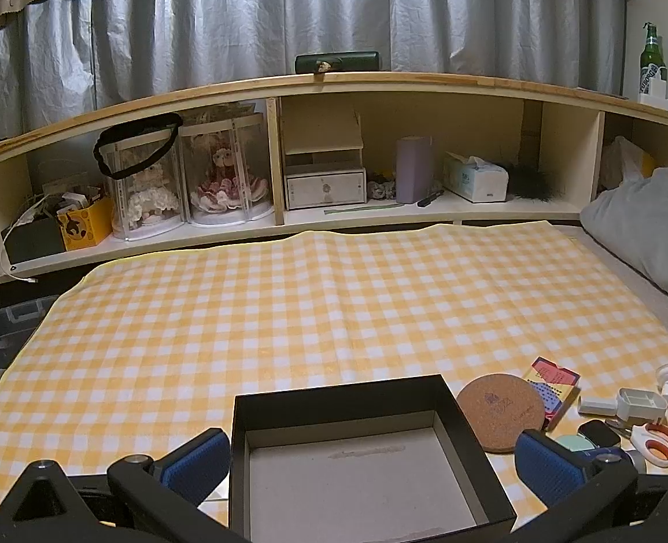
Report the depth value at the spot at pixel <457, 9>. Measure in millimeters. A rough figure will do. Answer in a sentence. The distance from the camera to the spot at pixel <457, 9> is 936 millimetres.
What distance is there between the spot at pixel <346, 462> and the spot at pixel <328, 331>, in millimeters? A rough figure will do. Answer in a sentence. The distance from the spot at pixel <346, 462> to the spot at pixel <328, 331> is 213 millimetres.
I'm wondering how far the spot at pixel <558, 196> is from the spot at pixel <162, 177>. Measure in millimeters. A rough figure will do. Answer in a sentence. Measured point to point, the spot at pixel <162, 177> and the spot at pixel <558, 196> are 919 millimetres apart.
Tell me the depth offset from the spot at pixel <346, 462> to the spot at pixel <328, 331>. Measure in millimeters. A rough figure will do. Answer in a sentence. Relative to the spot at pixel <346, 462>, the spot at pixel <328, 331> is further back by 189 millimetres.
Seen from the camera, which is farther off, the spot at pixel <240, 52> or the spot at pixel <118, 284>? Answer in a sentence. For the spot at pixel <240, 52> versus the spot at pixel <118, 284>, the deeper object is the spot at pixel <240, 52>.
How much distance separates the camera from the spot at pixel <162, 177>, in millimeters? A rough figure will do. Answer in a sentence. Measured from the camera, the spot at pixel <162, 177> is 854 millimetres away.
